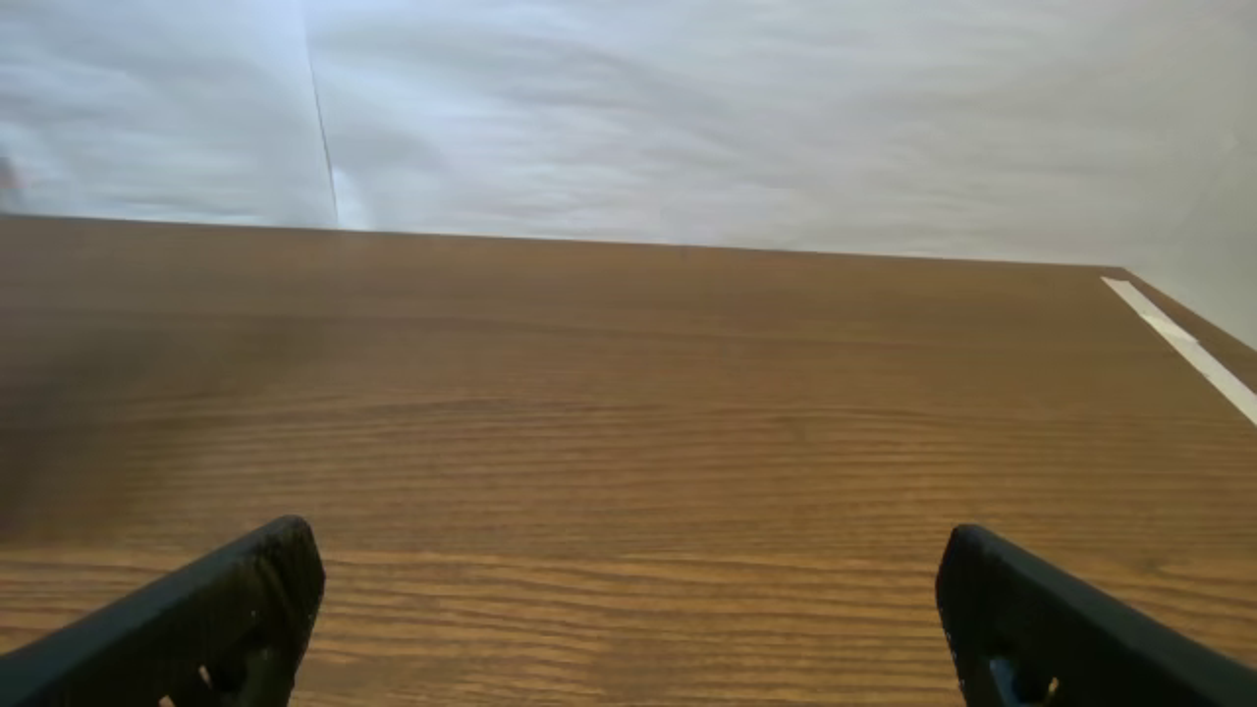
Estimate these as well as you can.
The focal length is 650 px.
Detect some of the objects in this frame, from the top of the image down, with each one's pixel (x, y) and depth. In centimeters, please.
1. white plastic sheet: [191, 110], 55.0 cm
2. white tape strip: [1234, 389], 48.3 cm

